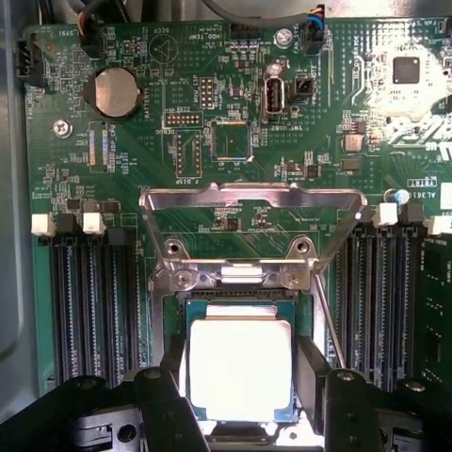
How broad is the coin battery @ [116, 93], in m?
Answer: 0.02 metres
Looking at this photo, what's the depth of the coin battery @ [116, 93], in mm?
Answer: 154 millimetres
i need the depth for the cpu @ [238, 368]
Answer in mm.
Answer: 144 millimetres
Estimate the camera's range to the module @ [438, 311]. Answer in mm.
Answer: 143 millimetres
